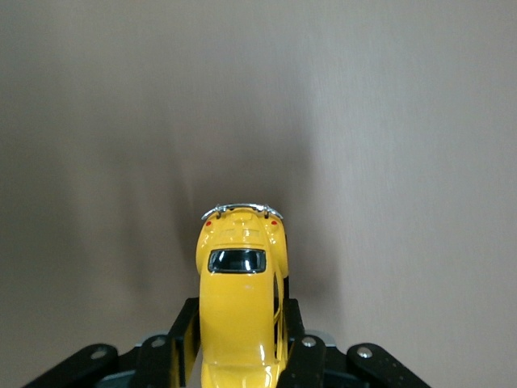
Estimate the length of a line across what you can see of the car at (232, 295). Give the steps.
Actual size: about 3.9 cm
Edges: (199, 295), (283, 295)
Size in pixels = 283 - 199 = 84 px
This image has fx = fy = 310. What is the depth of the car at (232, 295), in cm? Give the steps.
Distance from the camera = focal length * actual size / size in pixels = 310 * 3.9 / 84 = 14.4 cm
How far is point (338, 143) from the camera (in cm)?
16.5
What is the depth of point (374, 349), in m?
0.11
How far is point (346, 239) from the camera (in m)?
0.17
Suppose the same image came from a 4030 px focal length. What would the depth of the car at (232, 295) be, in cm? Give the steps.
Distance from the camera = focal length * actual size / size in pixels = 4030 * 3.9 / 84 = 187.1 cm
